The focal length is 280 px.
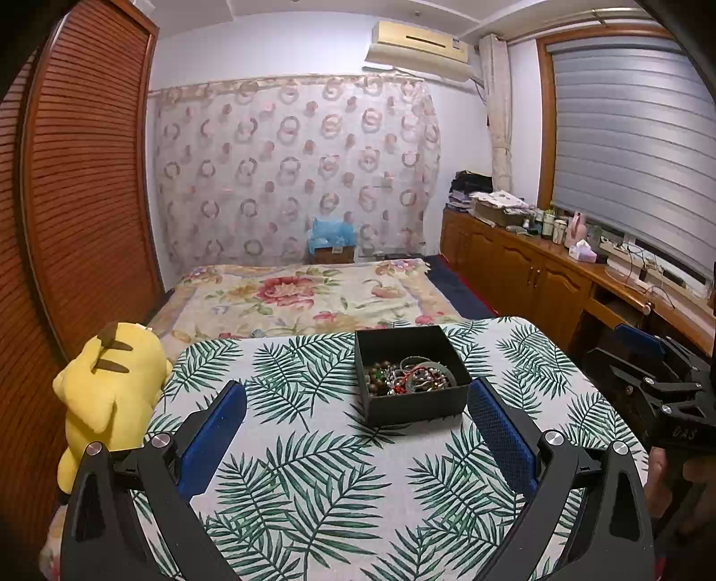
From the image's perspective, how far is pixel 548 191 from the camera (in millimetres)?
1552

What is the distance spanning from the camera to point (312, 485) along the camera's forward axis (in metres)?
0.236

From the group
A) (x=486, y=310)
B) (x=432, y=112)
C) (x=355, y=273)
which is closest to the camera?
(x=486, y=310)

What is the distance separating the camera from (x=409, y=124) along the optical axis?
1.851 meters

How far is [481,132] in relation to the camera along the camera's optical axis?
1.982 meters

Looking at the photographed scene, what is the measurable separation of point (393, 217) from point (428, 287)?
3.513 feet

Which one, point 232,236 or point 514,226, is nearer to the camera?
point 514,226

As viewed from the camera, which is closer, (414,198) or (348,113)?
(348,113)

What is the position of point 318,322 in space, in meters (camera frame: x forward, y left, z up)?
(1.008, 0.144, -0.065)

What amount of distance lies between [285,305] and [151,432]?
2.920 feet

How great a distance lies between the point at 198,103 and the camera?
4.610 ft

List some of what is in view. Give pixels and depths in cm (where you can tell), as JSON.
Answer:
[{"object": "palm-leaf cloth", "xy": [304, 469], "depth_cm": 25.2}, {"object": "black open box", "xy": [411, 374], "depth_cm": 33.8}, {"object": "floral blanket", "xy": [308, 295], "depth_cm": 122.2}, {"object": "cluttered wooden cabinet", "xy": [537, 268], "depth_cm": 134.2}, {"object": "yellow plush toy", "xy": [107, 385]}]

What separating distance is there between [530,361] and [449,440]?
0.234 metres

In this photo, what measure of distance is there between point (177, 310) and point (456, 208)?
2.148 metres

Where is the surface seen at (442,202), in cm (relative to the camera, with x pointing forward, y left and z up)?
(224.1, -74.6, 90.4)

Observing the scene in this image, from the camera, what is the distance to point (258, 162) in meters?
1.775

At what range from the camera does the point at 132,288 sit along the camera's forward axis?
86.4 cm

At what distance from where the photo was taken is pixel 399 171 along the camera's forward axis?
2021 millimetres
